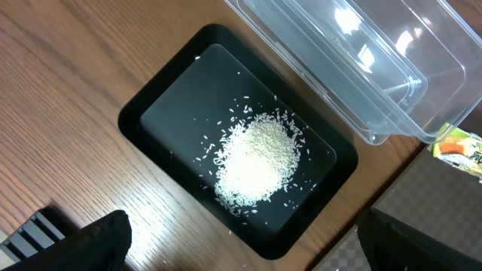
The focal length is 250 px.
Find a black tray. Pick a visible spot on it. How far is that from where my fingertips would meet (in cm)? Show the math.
Where the fingertips would meet: pixel (240, 222), depth ≈ 9.5 cm
Black tray: pixel (215, 74), depth ≈ 34.8 cm
Ahead = object depth - fingertip depth = 34.8 - 9.5 = 25.3 cm
Right of the fingertips ≈ -3.9 cm
Down from the fingertips ≈ -12.2 cm
Total distance = √(ahead² + right² + down²) = √(25.3² + (-3.9)² + (-12.2)²) = 28.4 cm
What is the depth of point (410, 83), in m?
0.372
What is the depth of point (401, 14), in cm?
32.6
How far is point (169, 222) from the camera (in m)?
0.334
